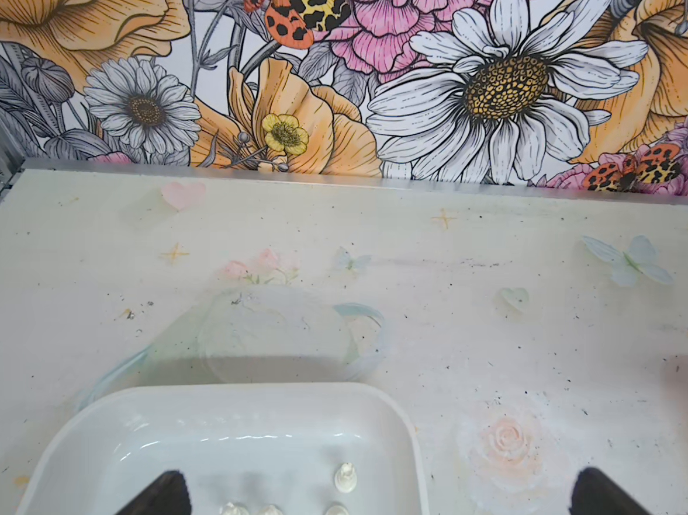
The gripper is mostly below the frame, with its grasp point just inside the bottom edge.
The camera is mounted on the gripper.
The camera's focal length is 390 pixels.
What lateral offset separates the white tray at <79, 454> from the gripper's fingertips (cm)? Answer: 20.8cm left
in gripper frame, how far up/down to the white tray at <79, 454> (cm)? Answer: 14.2cm down
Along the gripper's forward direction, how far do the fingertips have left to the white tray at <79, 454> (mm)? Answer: 132mm
